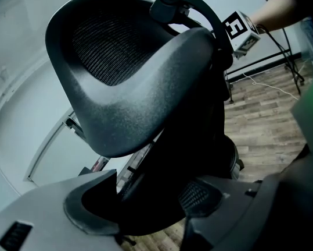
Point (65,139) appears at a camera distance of 1018 millimetres.
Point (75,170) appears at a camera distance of 1030 millimetres.
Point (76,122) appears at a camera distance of 1201 millimetres.
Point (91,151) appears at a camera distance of 1268 millimetres.
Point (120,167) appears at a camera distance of 793 millimetres.
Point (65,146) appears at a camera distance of 1007 millimetres.
